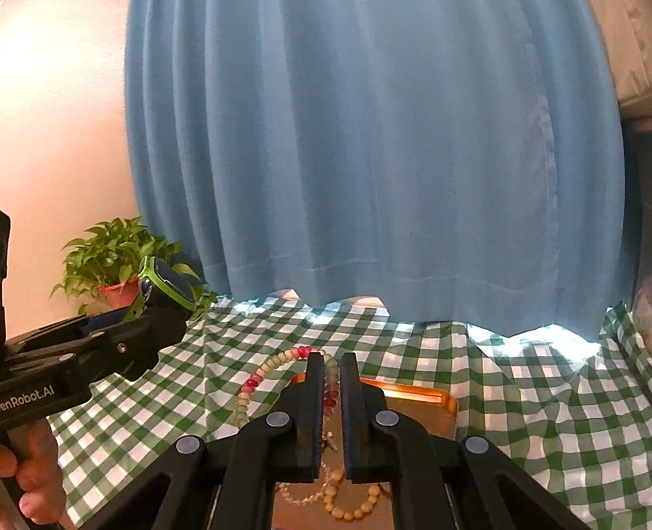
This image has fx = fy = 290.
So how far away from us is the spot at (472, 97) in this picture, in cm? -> 35.7 centimeters
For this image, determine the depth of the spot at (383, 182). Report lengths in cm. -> 48.1 centimeters
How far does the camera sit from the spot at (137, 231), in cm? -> 64.8 centimeters
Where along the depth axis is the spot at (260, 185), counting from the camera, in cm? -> 64.7 centimeters
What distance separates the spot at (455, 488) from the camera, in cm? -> 5.6 centimeters
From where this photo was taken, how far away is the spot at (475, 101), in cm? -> 35.7 centimeters
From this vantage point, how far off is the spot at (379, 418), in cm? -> 7.6 centimeters
